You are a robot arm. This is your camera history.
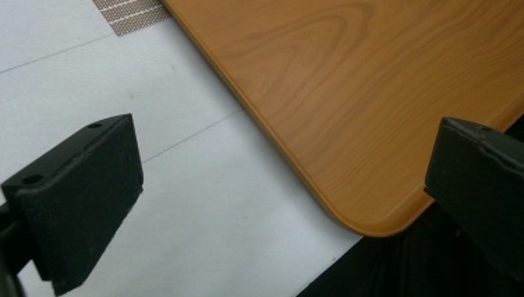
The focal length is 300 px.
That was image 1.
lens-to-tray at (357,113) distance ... 20.7 cm
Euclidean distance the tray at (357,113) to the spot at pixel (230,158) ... 9.3 cm
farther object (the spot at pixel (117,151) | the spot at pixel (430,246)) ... the spot at pixel (430,246)
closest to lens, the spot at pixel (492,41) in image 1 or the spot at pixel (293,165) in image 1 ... the spot at pixel (293,165) in image 1
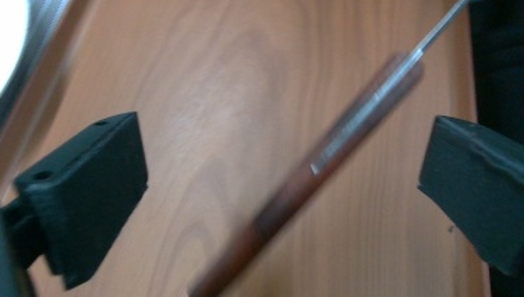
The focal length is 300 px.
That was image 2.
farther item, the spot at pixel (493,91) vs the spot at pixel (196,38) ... the spot at pixel (196,38)
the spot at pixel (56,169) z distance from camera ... 6.3 cm
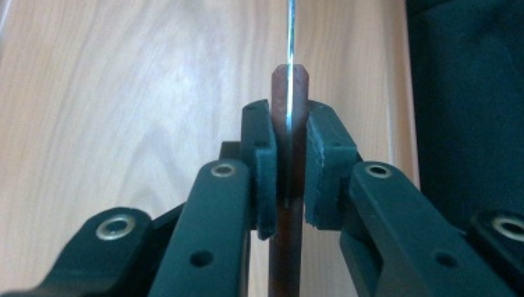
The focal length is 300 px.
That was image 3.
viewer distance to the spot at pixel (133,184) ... 16.6 cm
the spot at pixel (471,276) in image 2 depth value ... 14.3 cm
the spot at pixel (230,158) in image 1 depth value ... 18.1 cm
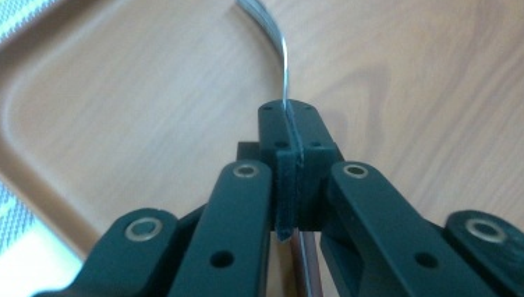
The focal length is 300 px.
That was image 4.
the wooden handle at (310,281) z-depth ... 13.0 cm
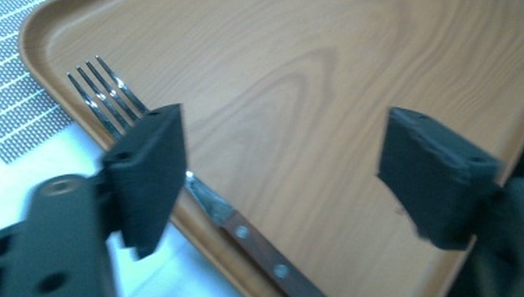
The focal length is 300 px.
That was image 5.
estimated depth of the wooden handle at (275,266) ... 15.0 cm
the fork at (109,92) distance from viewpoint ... 16.8 cm
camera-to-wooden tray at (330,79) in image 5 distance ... 20.5 cm
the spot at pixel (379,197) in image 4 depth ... 7.0 cm
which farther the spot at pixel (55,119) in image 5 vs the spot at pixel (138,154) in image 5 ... the spot at pixel (55,119) in image 5
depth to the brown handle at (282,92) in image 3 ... 10.0 cm
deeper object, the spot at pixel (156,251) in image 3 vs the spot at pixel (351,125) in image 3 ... the spot at pixel (351,125) in image 3
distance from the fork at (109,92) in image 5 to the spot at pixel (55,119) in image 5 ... 3.1 cm
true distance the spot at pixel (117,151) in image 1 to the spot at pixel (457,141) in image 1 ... 8.7 cm
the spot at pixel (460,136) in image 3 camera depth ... 16.1 cm
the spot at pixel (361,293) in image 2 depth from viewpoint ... 14.5 cm
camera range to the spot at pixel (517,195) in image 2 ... 5.7 cm
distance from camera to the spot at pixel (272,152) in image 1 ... 18.8 cm
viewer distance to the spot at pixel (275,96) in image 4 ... 14.3 cm
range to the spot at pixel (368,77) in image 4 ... 15.1 cm
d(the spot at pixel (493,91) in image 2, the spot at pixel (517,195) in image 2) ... 15.1 cm
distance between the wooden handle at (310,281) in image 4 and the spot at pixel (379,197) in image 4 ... 7.6 cm
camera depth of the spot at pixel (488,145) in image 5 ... 21.6 cm
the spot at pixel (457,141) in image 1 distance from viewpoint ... 7.6 cm
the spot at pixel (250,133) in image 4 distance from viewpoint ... 13.9 cm
